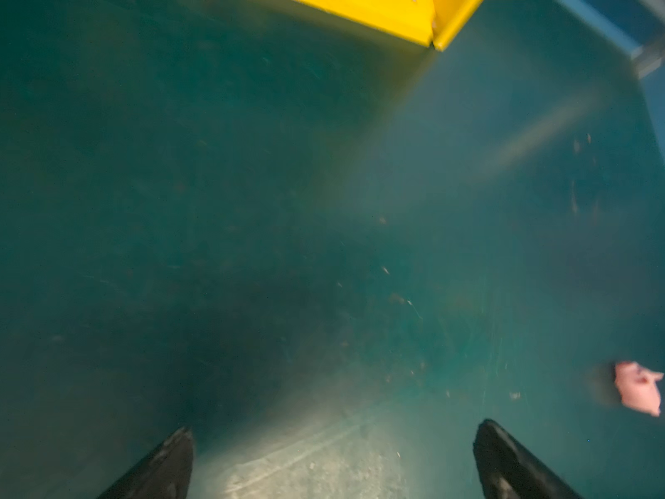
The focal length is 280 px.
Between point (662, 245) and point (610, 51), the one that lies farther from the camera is point (610, 51).
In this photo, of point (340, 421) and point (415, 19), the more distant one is point (415, 19).
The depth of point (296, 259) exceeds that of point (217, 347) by 0.034 meters.
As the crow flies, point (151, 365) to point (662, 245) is 0.671 meters.
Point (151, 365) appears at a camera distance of 0.144 meters.
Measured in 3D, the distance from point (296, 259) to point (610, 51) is 0.731 meters.
